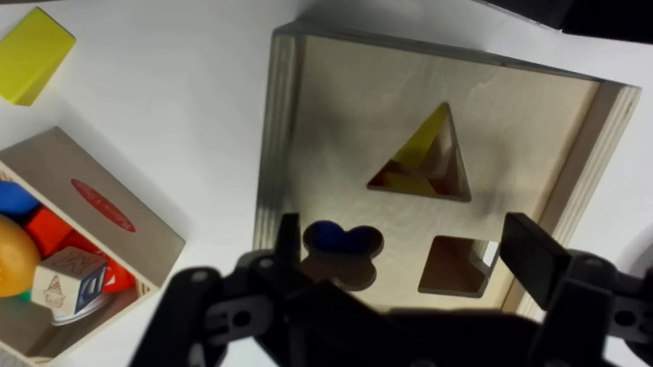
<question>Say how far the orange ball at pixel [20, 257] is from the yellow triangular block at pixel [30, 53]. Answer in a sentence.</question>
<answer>The estimated distance from the yellow triangular block at pixel [30, 53] to the orange ball at pixel [20, 257] is 5.6 inches.</answer>
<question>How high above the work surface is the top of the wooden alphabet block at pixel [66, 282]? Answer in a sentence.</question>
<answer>The top of the wooden alphabet block at pixel [66, 282] is 3.2 inches above the work surface.</answer>
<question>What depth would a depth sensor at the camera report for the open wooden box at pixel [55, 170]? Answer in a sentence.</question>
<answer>The camera is separated from the open wooden box at pixel [55, 170] by 10.0 inches.</answer>
